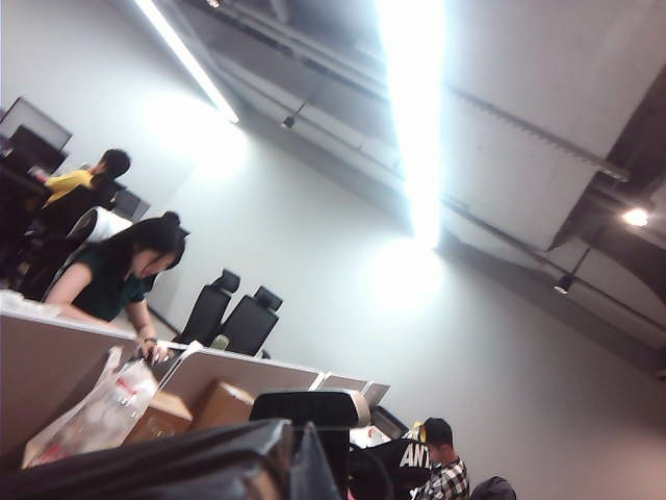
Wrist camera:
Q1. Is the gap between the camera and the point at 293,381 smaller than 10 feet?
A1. Yes

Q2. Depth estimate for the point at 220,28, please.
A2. 18.4 feet

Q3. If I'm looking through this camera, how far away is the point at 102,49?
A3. 16.7 feet

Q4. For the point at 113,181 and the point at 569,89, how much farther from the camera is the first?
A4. 5.5 feet

